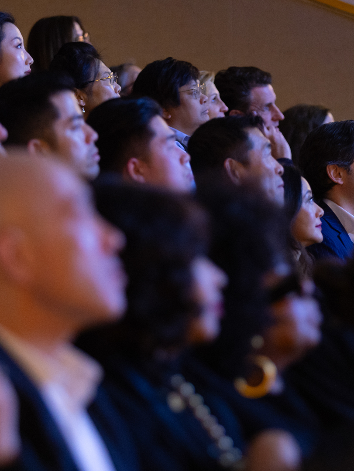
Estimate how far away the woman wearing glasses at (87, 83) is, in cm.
643.0
